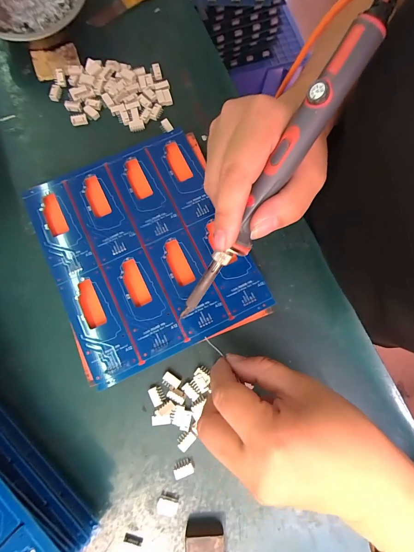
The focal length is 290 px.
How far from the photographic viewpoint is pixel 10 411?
240 mm

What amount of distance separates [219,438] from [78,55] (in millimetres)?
394

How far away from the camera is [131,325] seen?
0.236 m

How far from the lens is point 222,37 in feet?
2.001

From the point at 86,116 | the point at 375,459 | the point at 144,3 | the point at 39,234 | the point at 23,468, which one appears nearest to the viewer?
the point at 375,459

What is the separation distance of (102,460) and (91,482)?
0.017 m

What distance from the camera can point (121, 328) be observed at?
235 mm

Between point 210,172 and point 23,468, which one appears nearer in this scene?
point 210,172

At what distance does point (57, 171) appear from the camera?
0.292 metres

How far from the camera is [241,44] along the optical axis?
2.096ft

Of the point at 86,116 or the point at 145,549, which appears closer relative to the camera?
the point at 145,549

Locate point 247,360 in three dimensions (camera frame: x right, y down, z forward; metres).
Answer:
(0.028, 0.059, 0.200)

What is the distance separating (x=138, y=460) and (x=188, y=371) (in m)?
0.082

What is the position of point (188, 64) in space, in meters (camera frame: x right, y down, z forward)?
(-0.021, -0.240, 0.324)

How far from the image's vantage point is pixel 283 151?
0.526 ft

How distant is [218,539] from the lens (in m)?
0.216

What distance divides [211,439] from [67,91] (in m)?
0.358

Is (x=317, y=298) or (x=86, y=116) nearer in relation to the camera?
(x=317, y=298)

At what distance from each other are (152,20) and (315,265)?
33.4 centimetres

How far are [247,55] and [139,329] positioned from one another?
2.438 ft

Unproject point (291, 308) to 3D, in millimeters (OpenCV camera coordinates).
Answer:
(78, 30, 265)

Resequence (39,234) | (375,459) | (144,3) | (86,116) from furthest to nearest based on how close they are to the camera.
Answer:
(144,3) → (86,116) → (39,234) → (375,459)

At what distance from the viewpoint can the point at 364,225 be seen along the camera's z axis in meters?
0.236
